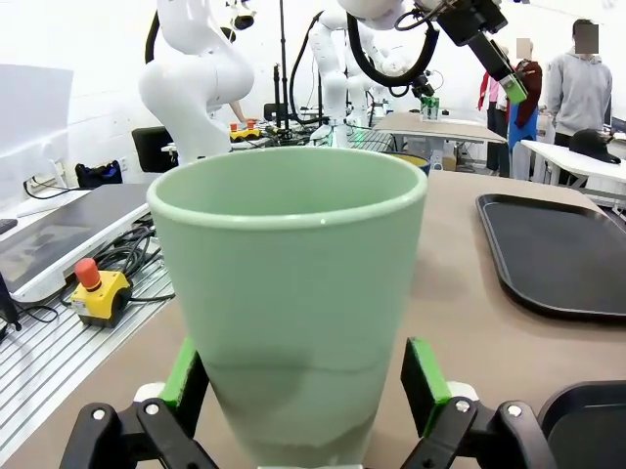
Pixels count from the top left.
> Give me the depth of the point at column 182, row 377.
10.0cm
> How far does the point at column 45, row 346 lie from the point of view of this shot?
43.0cm
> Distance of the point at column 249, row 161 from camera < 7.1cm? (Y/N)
N
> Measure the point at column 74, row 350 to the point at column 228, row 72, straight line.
56.1cm
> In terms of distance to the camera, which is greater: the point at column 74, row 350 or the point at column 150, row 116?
The point at column 150, row 116
